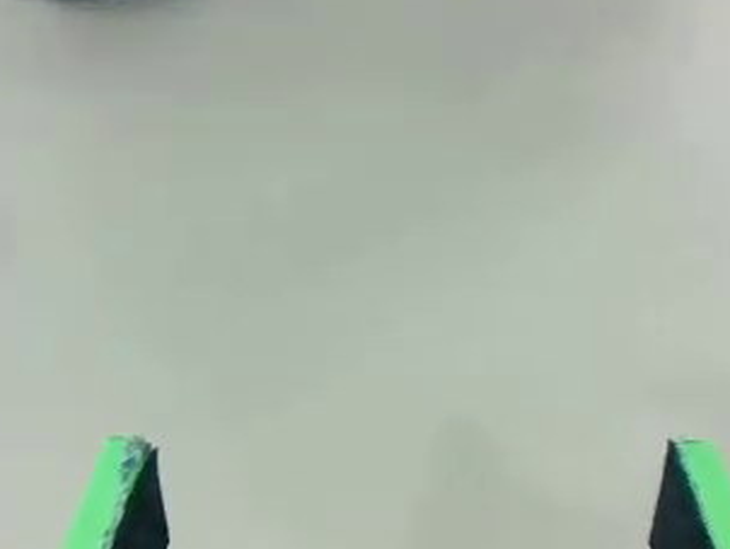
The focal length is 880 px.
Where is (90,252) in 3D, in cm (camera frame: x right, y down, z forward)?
(-9.8, -0.8, 30.2)

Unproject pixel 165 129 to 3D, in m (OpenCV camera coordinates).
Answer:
(-0.072, -0.053, 0.306)

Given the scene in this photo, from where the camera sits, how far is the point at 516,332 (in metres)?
0.31

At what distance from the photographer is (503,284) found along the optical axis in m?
0.31

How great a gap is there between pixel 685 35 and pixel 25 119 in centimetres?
25.7

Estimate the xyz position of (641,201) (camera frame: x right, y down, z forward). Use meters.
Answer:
(0.105, -0.028, 0.318)

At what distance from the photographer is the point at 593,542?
1.017ft

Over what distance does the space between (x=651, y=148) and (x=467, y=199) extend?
0.08 m

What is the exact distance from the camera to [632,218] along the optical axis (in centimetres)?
31.8

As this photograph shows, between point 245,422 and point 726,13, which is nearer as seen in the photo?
point 245,422

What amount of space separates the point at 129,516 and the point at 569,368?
0.22 meters

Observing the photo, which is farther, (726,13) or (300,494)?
(726,13)

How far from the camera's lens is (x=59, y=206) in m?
0.30

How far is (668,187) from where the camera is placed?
320 millimetres

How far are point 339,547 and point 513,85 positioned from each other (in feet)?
0.59

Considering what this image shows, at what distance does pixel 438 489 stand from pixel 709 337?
0.12 metres

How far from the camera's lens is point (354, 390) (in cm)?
30.6

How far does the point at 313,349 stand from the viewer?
30.6cm

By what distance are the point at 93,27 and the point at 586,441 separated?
0.787 ft

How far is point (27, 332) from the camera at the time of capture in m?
0.30

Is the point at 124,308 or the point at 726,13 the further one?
the point at 726,13
